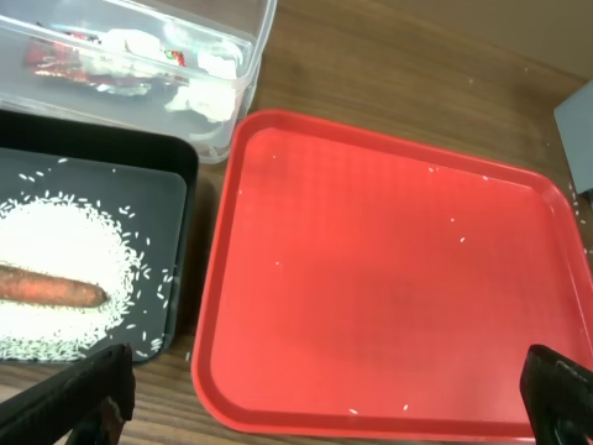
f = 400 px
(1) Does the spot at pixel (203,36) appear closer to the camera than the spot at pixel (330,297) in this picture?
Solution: nope
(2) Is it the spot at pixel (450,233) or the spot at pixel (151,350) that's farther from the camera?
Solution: spot at pixel (450,233)
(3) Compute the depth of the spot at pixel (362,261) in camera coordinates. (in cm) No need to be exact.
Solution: 37
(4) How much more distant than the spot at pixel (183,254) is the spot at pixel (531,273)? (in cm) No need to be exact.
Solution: 10
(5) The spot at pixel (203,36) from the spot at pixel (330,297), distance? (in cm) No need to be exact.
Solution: 32
